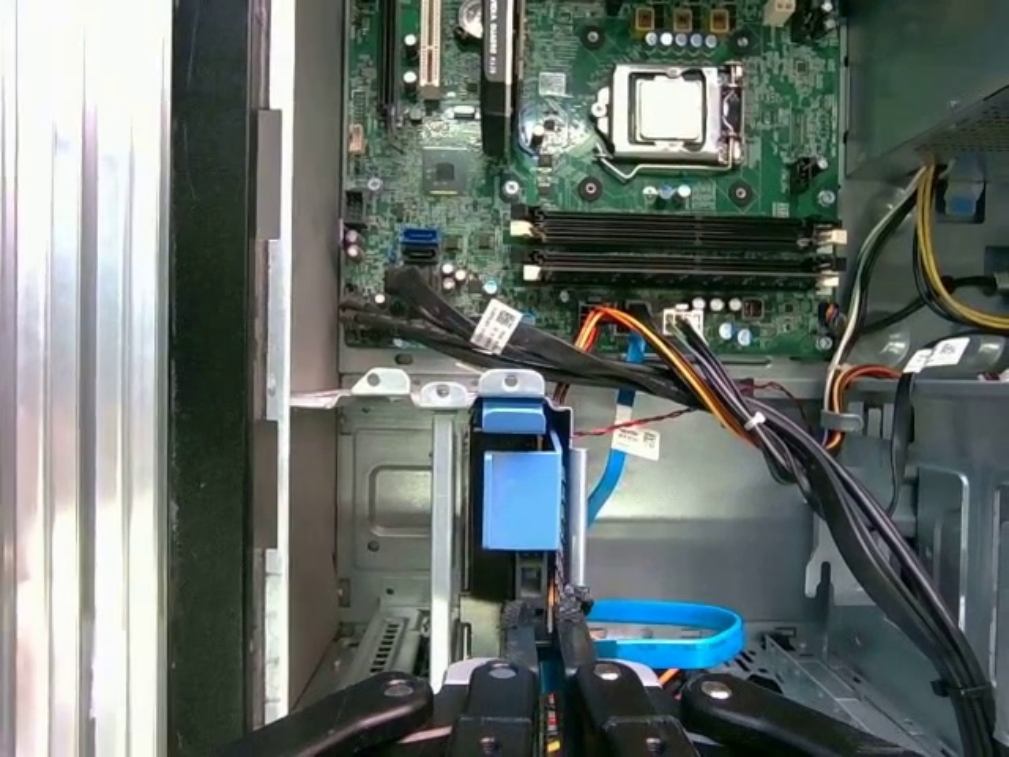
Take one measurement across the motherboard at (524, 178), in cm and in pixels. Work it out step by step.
Actual size ≈ 24.3 cm
Edges: (344, 178), (837, 178)
Size in pixels = 837 - 344 = 493 px
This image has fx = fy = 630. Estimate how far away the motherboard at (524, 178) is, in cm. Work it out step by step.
Depth = focal length · actual size / size in pixels = 630 · 24.3 / 493 = 31.1 cm
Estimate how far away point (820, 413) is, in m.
0.313
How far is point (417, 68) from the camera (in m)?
0.296
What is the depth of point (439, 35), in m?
0.291
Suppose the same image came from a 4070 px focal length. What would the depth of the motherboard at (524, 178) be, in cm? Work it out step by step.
Depth = focal length · actual size / size in pixels = 4070 · 24.3 / 493 = 200.6 cm
